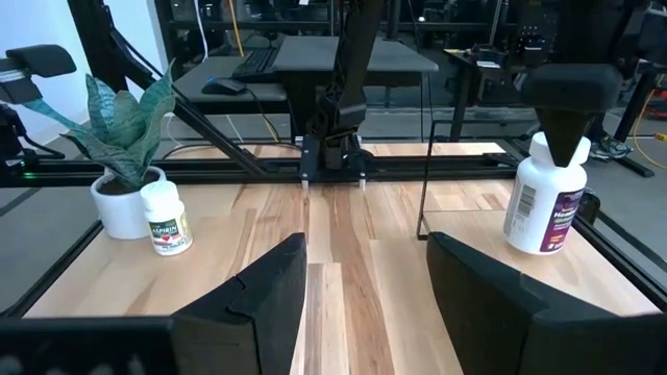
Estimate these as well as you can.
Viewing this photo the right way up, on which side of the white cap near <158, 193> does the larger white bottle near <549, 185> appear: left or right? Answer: right
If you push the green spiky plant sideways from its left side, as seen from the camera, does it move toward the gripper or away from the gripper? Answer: toward the gripper
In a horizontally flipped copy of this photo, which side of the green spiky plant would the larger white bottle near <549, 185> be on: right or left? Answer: left
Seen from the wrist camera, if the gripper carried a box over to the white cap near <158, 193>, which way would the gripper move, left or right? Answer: left
